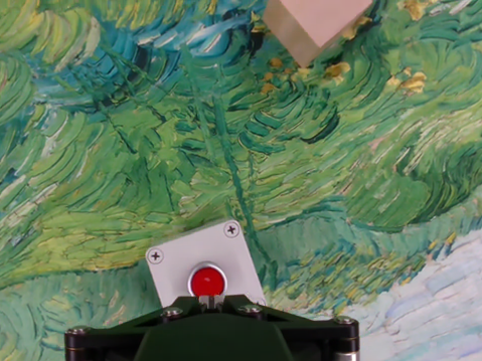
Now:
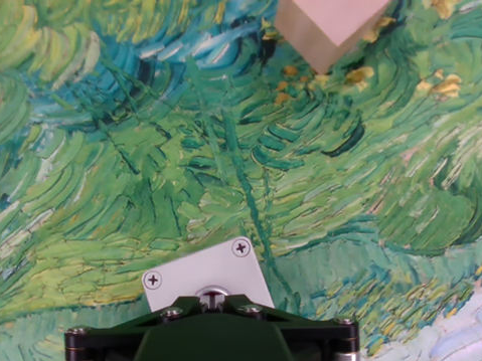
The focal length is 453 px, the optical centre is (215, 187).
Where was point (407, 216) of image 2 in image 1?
[371, 198]
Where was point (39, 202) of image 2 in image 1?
[44, 177]
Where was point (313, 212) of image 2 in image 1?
[291, 192]
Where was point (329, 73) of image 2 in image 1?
[310, 67]
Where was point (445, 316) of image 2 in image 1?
[400, 283]
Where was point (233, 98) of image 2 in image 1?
[224, 86]
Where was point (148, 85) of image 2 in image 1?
[145, 71]
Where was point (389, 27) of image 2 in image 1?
[366, 26]
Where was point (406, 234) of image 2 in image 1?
[370, 213]
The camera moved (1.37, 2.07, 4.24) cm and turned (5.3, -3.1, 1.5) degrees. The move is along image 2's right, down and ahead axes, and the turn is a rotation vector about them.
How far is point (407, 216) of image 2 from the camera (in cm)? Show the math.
In image 1: (371, 198)
Lens distortion: small
Without the rotation = (371, 198) rotated by (-5.3, 3.1, -1.5) degrees = (401, 236)
Shift in y = 236 - 216 = 20 px
Pixels from centre = 236 - 187 = 49 px
Depth = (focal length * move down - pixels from centre * move ahead) / shift = (453 * 2.07 - 49 * 4.24) / 20 = (937.71 - 207.76) / 20 = 729.95 / 20 = 36.5 cm
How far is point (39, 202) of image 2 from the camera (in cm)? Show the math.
In image 1: (44, 177)
Lens distortion: small
Without the rotation = (44, 177) rotated by (-5.3, 3.1, -1.5) degrees = (71, 223)
Shift in x = 71 - 39 = 32 px
Pixels from centre = 71 - 215 = -144 px
Depth = (focal length * move right - pixels from centre * move ahead) / shift = (453 * 1.37 - (-144) * 4.24) / 32 = (620.61 - (-610.56)) / 32 = 1231.17 / 32 = 38.5 cm
